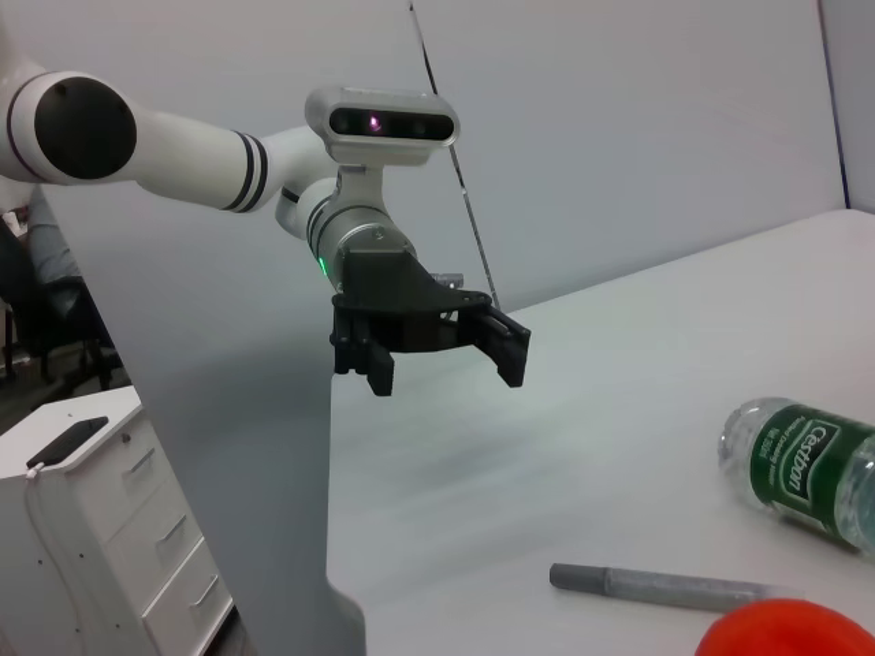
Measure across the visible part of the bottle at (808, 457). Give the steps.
Real span ≈ 5.8 cm
Opposite edges: (790, 517), (823, 412)
Span in pixels = √((823 − 790)² + (517 − 412)²) = 110 px
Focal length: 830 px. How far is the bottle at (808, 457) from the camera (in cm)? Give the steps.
Depth = focal length × real span / span in pixels = 830 × 5.8 / 110 = 43.8 cm
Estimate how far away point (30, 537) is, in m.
1.520
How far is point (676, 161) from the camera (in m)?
0.898
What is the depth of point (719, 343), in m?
0.698
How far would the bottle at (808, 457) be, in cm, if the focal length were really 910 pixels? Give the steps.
Depth = focal length × real span / span in pixels = 910 × 5.8 / 110 = 48.0 cm
